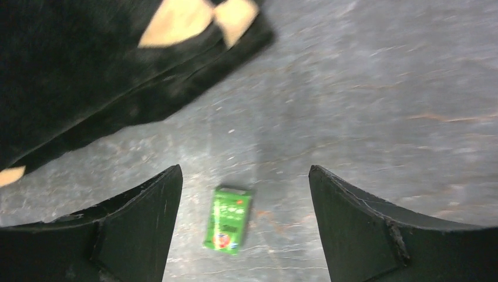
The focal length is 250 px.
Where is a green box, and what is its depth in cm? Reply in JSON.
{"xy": [231, 207], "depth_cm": 23.8}
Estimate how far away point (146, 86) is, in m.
0.23
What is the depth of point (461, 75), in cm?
23.1
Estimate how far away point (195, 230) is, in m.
0.26
